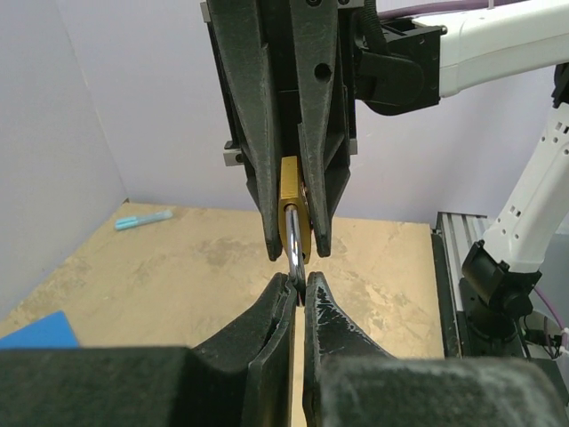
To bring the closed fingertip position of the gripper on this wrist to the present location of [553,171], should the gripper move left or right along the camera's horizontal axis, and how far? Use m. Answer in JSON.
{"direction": "right", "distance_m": 0.278}

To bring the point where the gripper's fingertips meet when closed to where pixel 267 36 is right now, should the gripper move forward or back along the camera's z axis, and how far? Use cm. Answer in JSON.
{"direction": "forward", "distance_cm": 3.5}

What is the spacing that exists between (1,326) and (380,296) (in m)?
0.618

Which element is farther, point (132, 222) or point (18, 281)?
point (132, 222)

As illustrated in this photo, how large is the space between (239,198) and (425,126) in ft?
1.412

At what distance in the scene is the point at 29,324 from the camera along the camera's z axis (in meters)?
0.651

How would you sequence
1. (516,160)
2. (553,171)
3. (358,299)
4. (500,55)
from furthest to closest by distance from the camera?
1. (516,160)
2. (358,299)
3. (553,171)
4. (500,55)

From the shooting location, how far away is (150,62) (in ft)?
2.501

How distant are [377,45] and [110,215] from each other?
802 mm

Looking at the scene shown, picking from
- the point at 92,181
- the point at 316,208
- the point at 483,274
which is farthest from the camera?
the point at 92,181

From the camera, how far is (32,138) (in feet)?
2.333

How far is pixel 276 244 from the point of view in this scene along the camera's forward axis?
0.158 meters

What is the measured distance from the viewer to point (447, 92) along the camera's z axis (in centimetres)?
29.1

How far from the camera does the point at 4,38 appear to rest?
655 millimetres

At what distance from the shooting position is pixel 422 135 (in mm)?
701

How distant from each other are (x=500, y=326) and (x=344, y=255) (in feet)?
0.977

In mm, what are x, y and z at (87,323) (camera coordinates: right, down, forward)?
(-313, 176, 640)

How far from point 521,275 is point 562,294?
221mm

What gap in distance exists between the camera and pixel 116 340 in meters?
0.606

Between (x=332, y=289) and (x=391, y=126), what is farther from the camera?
(x=391, y=126)

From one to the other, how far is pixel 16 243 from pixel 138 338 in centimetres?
28.4

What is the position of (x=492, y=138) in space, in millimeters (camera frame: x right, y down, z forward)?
(386, -139, 671)

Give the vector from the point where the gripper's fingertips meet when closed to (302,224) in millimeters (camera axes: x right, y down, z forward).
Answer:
(0, -22, 5)

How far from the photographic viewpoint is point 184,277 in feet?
2.319

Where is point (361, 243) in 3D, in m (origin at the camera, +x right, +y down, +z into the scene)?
(0.153, 0.059, 0.746)

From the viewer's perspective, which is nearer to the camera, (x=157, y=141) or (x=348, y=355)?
(x=348, y=355)

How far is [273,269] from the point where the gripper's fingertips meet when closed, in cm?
56.4
